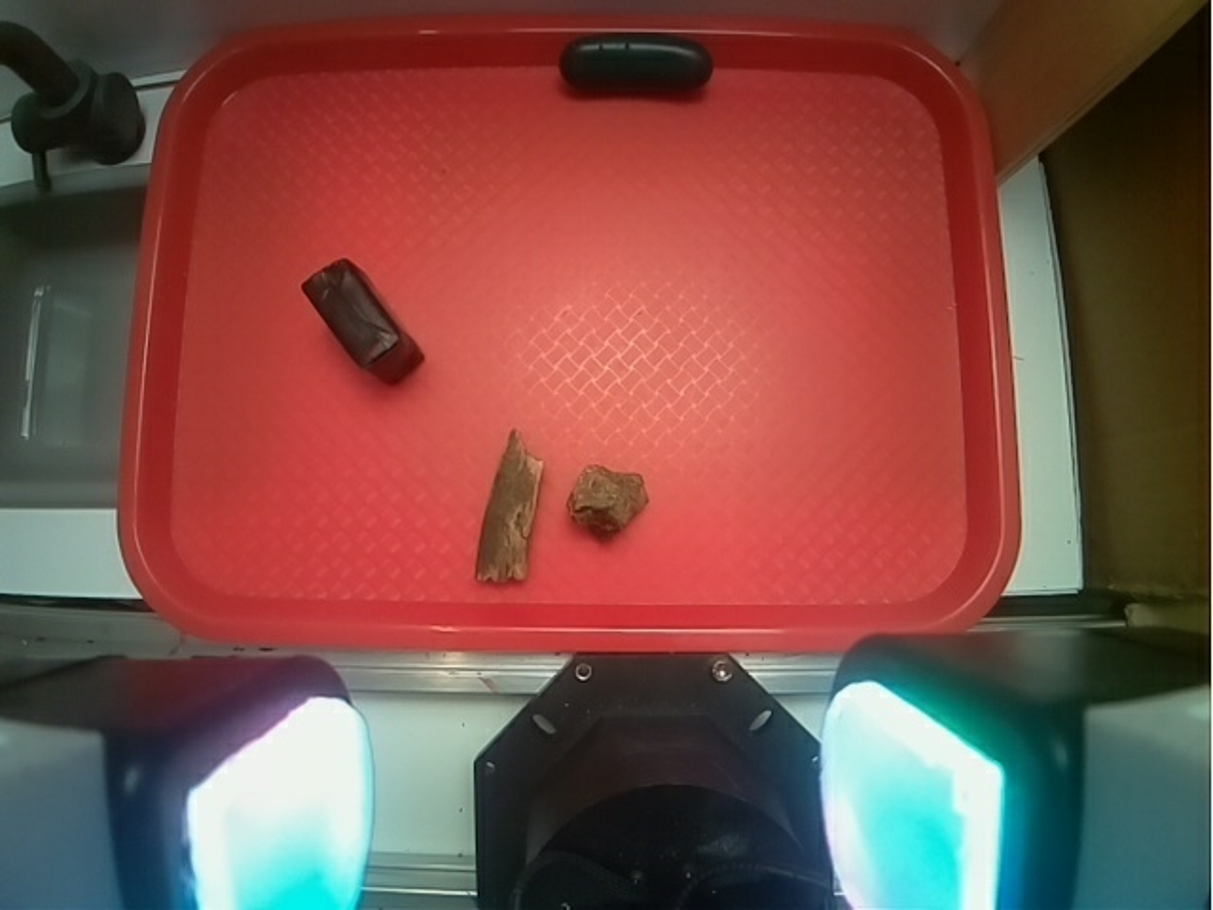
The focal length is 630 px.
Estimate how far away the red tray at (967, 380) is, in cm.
30.7
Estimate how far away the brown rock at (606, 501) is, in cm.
30.6
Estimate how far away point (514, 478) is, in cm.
29.6
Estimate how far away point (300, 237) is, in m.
0.310
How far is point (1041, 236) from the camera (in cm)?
32.0
